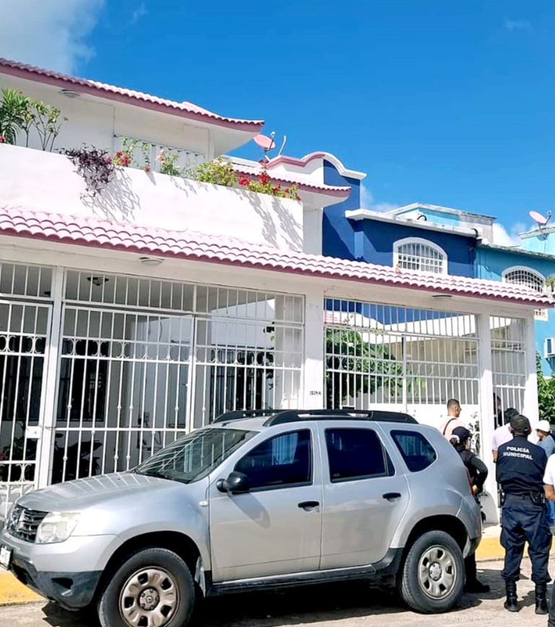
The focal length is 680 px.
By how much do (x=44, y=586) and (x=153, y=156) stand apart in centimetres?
1018

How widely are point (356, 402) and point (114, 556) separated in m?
5.98

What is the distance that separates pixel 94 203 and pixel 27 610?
19.2 feet

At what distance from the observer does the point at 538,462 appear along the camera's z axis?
6120 mm

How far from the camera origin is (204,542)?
17.0ft

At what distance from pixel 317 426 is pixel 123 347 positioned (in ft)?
10.7

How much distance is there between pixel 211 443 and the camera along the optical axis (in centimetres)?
605

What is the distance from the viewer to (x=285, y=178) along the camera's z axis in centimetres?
1595

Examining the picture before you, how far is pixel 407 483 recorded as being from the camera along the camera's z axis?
20.1ft

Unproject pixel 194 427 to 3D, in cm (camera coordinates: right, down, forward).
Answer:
(-110, 152, 910)

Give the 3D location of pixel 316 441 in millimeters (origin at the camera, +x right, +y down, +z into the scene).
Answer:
(337, 1122, 5960)

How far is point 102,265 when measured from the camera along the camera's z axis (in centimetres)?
840

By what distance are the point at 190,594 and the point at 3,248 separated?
4.63 m

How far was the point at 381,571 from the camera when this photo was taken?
587cm

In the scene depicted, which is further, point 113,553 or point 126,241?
point 126,241

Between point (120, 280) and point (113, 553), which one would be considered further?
point (120, 280)

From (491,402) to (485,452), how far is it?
821 millimetres

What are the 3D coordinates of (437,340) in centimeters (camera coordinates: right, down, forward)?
(268, 46, 1137)

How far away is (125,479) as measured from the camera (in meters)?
5.80

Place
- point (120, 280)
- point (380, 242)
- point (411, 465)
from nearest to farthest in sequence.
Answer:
point (411, 465)
point (120, 280)
point (380, 242)

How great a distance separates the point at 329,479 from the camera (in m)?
5.83

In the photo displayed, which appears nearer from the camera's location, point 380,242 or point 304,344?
point 304,344

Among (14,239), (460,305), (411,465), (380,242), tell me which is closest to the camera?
(411,465)
